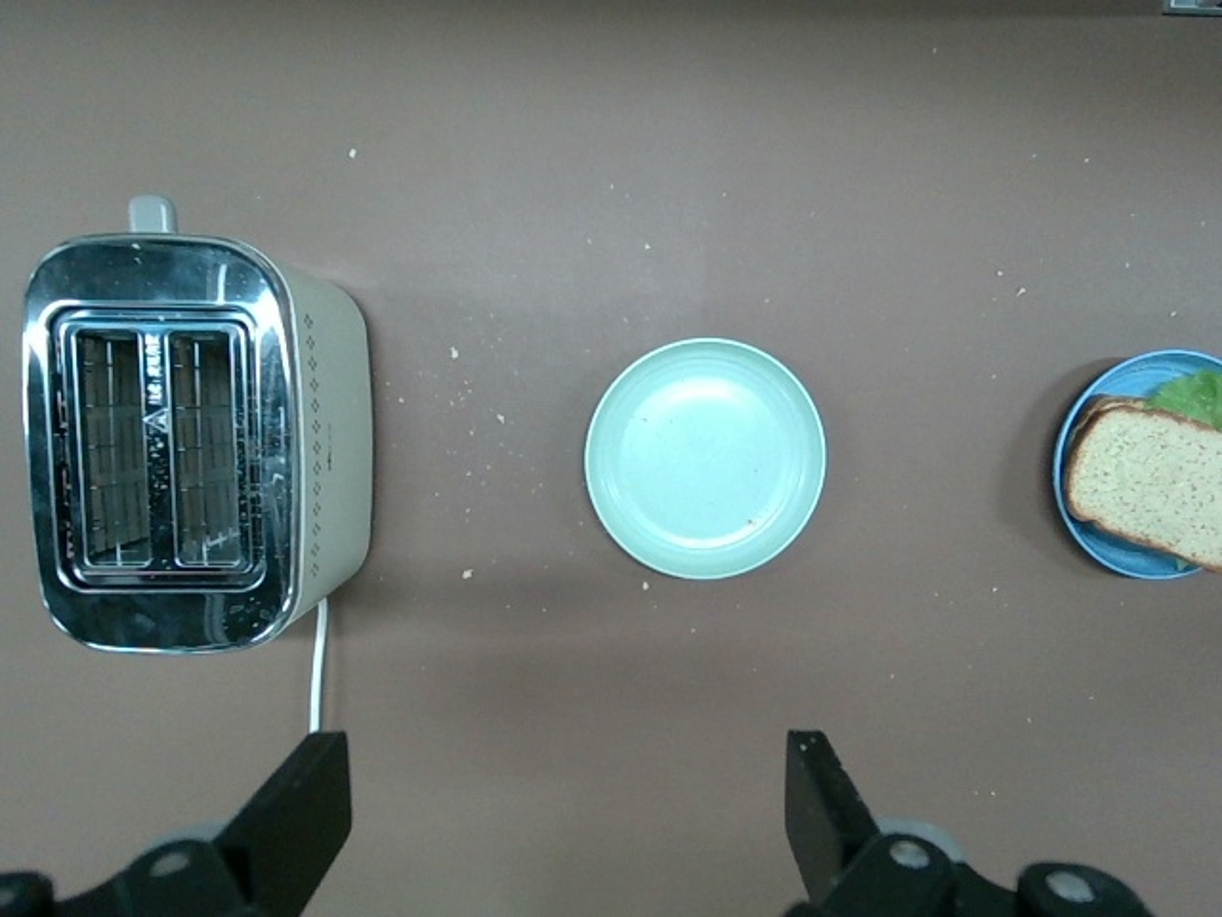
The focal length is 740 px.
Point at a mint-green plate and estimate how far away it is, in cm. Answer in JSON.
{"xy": [707, 449], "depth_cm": 62.6}
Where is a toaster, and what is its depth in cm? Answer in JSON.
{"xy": [201, 411], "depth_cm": 45.9}
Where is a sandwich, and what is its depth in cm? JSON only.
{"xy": [1142, 472], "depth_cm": 61.1}
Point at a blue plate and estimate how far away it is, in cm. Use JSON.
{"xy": [1138, 377], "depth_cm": 63.6}
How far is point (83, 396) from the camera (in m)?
0.43
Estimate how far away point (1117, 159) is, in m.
0.63
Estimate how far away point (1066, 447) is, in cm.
63.2
